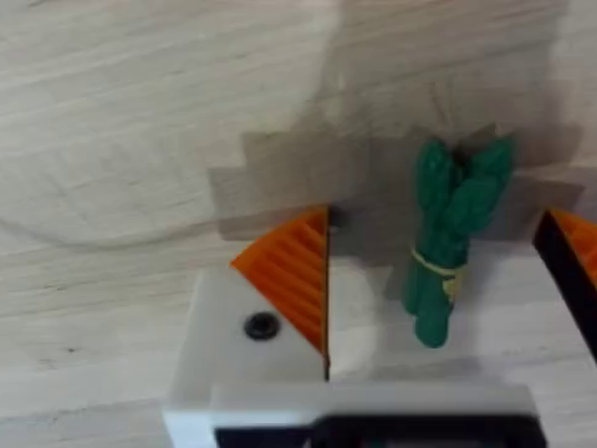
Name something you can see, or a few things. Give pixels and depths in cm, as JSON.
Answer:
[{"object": "wooden table", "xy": [76, 125], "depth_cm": 16.4}, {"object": "vegetable", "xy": [444, 237], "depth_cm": 18.7}]

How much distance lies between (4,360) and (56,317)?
0.155 feet

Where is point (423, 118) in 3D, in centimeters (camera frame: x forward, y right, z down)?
(16.0, 4.5, -3.8)

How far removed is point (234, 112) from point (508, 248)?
0.425ft

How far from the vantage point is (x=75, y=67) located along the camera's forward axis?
0.498 ft

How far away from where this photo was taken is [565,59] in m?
0.147

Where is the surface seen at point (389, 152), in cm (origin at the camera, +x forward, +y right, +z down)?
(16.8, 3.4, -2.7)

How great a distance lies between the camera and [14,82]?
15.5 cm

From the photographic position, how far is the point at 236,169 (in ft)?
0.569

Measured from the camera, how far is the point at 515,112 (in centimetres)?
15.8

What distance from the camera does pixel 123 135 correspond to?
0.166 meters

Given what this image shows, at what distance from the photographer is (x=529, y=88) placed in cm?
15.3

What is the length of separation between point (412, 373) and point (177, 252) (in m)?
0.145

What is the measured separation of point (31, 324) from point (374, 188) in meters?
0.176

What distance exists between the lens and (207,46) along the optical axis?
0.484 feet

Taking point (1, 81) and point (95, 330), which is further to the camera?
point (95, 330)

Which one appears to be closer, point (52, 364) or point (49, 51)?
point (49, 51)

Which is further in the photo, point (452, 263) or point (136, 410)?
point (136, 410)
